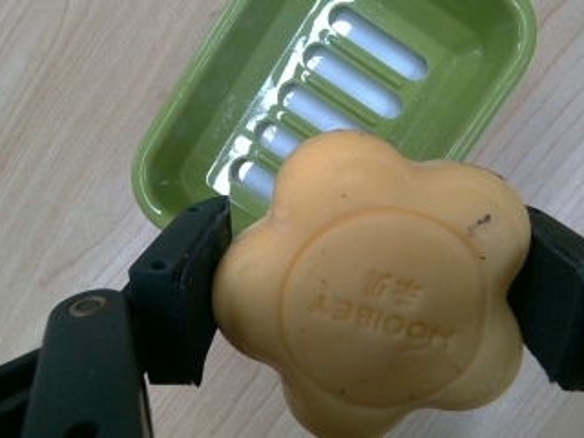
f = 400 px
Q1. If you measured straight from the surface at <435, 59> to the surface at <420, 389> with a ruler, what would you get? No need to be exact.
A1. Roughly 122 mm in a straight line.

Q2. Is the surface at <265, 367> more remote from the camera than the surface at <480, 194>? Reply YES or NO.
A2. YES

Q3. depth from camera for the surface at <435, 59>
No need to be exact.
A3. The camera is 144 mm from the surface at <435, 59>.

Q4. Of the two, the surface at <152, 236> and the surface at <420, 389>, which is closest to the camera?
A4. the surface at <420, 389>

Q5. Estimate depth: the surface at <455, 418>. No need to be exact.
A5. Maybe 167 mm.

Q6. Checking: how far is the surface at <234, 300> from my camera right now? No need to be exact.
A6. The depth is 66 mm.

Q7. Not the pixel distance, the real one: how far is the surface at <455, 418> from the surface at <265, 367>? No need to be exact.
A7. Estimated: 85 mm.

